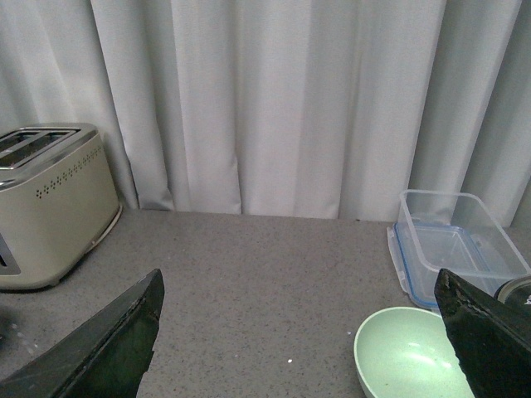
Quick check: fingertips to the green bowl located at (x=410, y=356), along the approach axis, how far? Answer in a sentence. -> The along-axis distance from the fingertips to the green bowl located at (x=410, y=356) works out to 16.4 centimetres.
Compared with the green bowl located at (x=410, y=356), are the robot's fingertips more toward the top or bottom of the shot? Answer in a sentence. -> The robot's fingertips are nearer the top of the shot than the green bowl located at (x=410, y=356).
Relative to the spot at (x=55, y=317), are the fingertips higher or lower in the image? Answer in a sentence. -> The fingertips are higher in the image.
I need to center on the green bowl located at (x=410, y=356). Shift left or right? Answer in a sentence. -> For alignment with the green bowl located at (x=410, y=356), the direction of travel is right.
